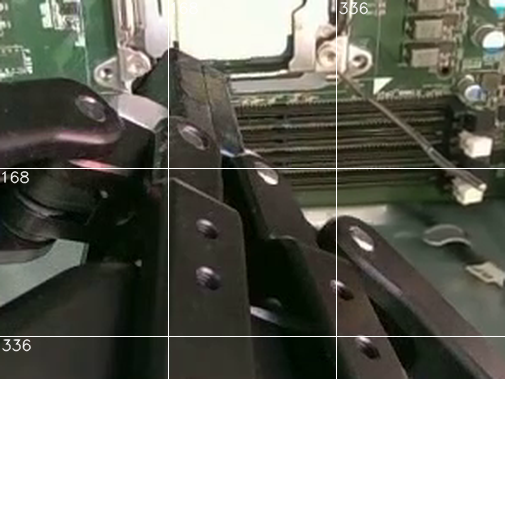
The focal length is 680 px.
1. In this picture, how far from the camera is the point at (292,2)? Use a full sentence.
From the lens, the point at (292,2) is about 0.239 meters away.
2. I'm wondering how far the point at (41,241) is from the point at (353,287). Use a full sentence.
Measured in 3D, the distance from the point at (353,287) to the point at (41,241) is 0.050 meters.
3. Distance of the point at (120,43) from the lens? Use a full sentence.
The range from the camera to the point at (120,43) is 0.240 meters.
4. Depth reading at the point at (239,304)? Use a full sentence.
From the look of it, the point at (239,304) is 0.083 meters from the camera.
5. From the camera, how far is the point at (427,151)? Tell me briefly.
The depth at the point at (427,151) is 0.279 meters.
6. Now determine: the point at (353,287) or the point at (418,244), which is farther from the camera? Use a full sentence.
Of the point at (353,287) and the point at (418,244), the more distant from the viewpoint is the point at (418,244).
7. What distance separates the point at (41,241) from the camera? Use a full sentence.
The camera is separated from the point at (41,241) by 0.110 meters.
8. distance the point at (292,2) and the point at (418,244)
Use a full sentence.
The 3D distance between the point at (292,2) and the point at (418,244) comes to 0.108 meters.
